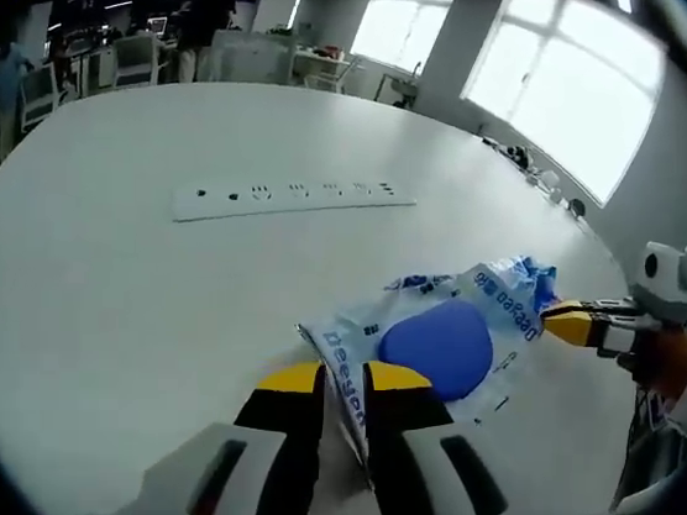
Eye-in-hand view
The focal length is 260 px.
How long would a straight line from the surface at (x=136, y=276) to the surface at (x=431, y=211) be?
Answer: 0.341 meters
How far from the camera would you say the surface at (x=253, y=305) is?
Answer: 0.167 meters
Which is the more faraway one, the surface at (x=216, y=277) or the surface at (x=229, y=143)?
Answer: The surface at (x=229, y=143)
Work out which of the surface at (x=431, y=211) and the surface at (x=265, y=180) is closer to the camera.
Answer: The surface at (x=265, y=180)
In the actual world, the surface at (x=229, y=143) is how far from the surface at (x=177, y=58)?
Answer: 2.493 meters
